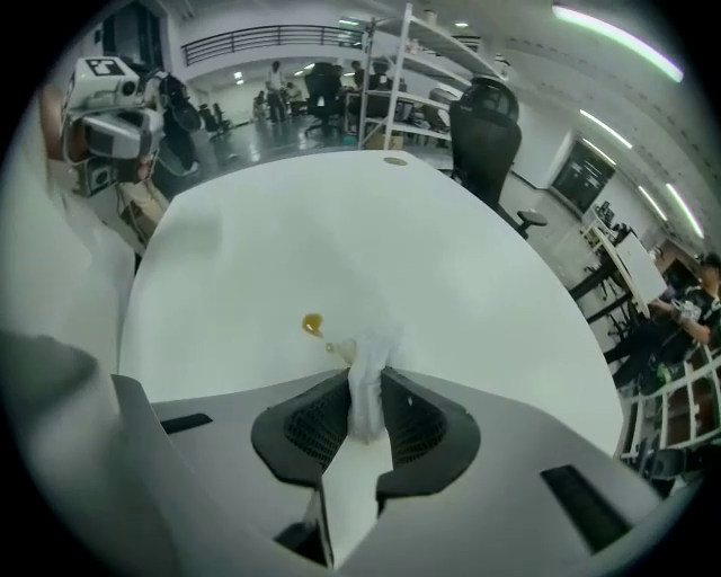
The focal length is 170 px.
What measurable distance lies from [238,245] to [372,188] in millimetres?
208

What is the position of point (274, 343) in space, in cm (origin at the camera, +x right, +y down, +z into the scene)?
(-7.0, 4.2, 11.5)

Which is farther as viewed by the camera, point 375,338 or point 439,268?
point 439,268

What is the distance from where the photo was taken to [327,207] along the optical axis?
0.689ft

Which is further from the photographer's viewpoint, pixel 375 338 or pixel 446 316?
pixel 446 316

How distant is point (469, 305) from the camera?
149 mm

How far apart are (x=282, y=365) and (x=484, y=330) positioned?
6.73 inches

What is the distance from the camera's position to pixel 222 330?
11.4 centimetres

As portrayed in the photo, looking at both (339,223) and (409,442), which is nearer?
(409,442)

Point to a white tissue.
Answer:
(368, 353)

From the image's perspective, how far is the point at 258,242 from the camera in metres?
0.168

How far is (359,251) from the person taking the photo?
0.172 metres

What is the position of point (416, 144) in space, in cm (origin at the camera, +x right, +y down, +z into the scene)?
(87.2, -259.0, 251.5)

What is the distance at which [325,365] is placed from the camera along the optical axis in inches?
4.40

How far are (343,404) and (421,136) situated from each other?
3904 millimetres

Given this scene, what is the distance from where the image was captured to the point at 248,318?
0.123 m

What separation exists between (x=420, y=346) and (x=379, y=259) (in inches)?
3.55

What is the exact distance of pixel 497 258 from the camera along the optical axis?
19.2 cm
